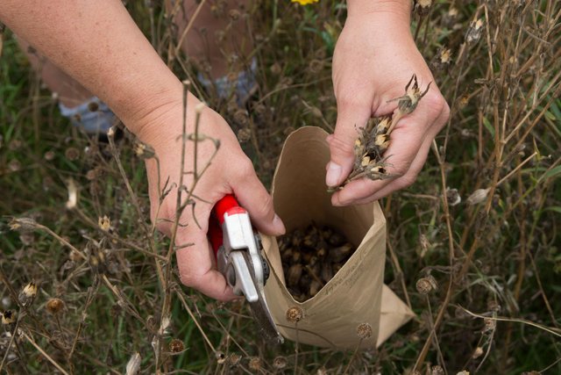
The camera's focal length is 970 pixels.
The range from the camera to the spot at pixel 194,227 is 0.75 m.
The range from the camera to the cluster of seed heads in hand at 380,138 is 0.75 m.
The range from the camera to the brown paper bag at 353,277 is 0.78 m.
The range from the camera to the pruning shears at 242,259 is 0.73 m.
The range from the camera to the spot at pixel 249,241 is 0.73 m.
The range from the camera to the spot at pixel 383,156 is 0.77 m.
